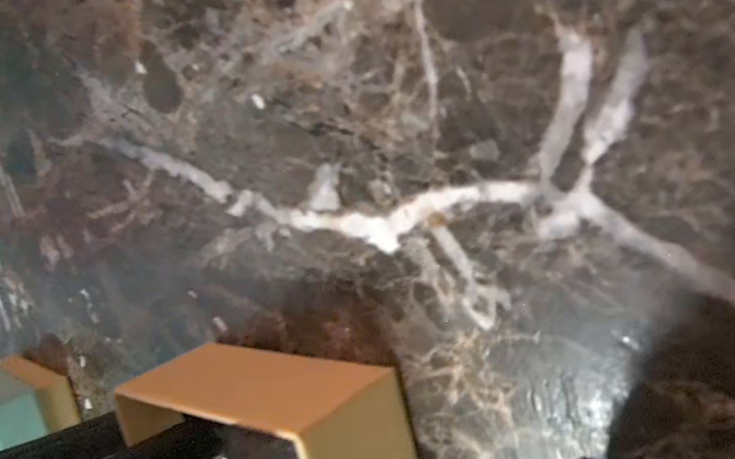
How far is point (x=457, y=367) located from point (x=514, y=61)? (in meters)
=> ~0.059 meters.
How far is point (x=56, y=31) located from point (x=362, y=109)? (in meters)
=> ~0.119 meters.
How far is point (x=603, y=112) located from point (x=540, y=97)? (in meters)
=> ~0.011 meters.
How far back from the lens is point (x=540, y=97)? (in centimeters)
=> ~9.3 centimeters.
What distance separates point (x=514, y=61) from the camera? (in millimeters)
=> ~95 millimeters.
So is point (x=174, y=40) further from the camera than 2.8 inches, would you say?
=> Yes.
